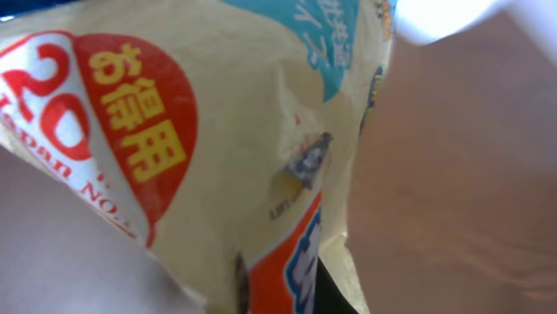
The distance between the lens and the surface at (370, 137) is 23.6 centimetres.
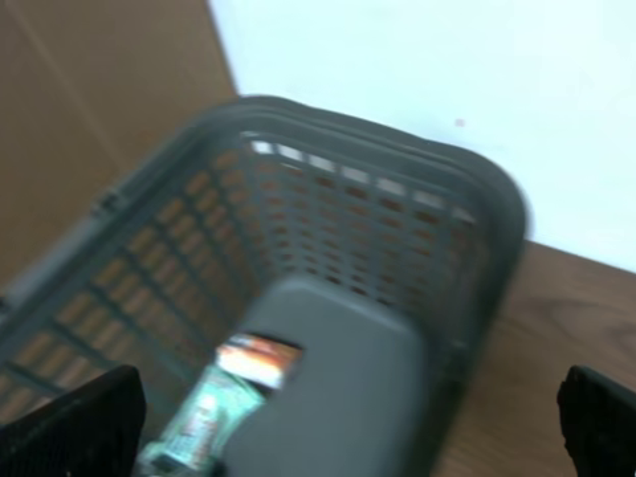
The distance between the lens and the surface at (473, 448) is 44.9 centimetres.
